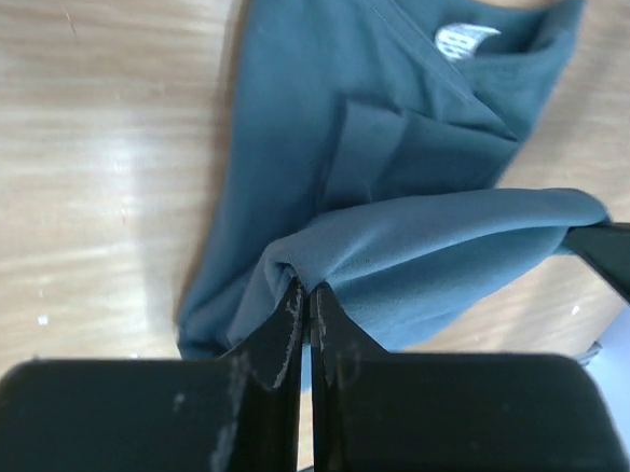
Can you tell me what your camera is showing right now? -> Your camera's view shows a dark gripper over a crumpled, partly folded blue garment on a light wood-look surface, with another dark gripper-like part at the right edge.
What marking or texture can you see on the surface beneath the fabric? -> It has a faint streaky wood grain, with small pale spots of light across it.
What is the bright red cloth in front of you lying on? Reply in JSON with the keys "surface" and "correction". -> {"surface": "a light wood-look surface", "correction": "the cloth is blue, not red"}
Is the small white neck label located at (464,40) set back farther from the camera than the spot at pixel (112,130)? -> yes
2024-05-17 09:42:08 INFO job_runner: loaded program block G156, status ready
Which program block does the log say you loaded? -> G156
